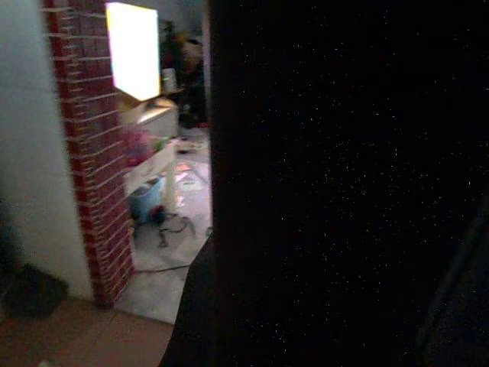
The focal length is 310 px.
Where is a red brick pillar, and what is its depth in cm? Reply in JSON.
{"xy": [77, 36], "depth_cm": 69.5}
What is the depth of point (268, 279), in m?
0.061
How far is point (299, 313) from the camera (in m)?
0.064
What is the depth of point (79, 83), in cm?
72.5
